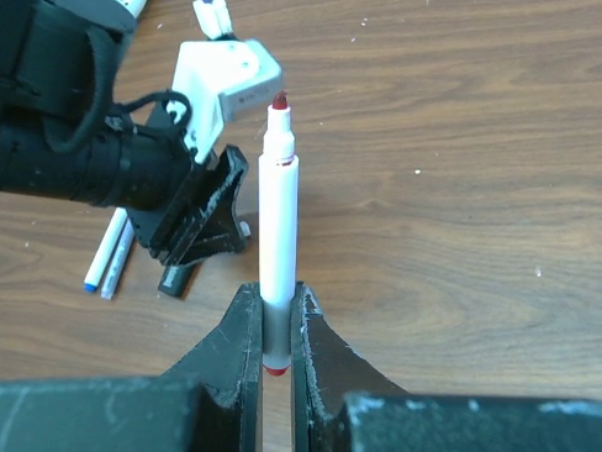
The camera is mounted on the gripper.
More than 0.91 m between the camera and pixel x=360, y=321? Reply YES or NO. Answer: NO.
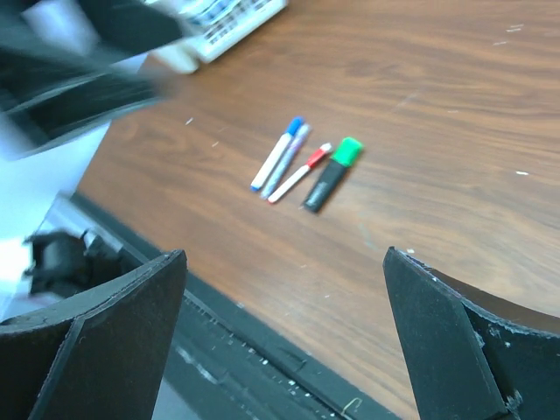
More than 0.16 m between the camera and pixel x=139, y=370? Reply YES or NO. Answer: NO.
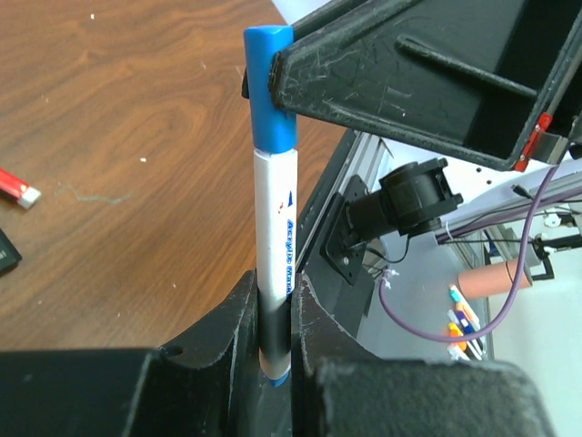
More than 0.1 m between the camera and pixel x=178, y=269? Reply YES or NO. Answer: YES.
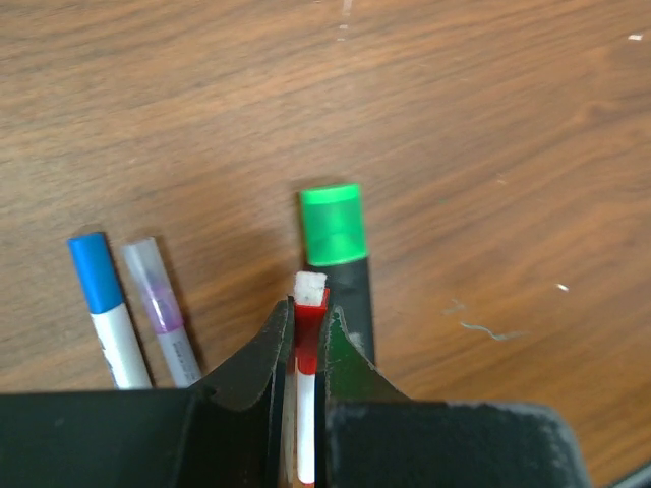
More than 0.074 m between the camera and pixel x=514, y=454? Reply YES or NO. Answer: NO.
